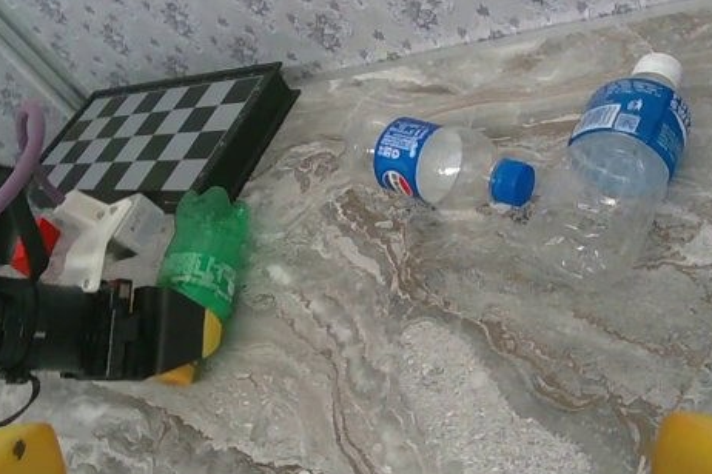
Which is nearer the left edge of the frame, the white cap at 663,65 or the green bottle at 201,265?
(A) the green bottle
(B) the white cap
(A)
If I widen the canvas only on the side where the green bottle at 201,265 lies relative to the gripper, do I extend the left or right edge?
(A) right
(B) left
(B)
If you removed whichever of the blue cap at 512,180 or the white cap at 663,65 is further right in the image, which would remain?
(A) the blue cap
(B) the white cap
(A)
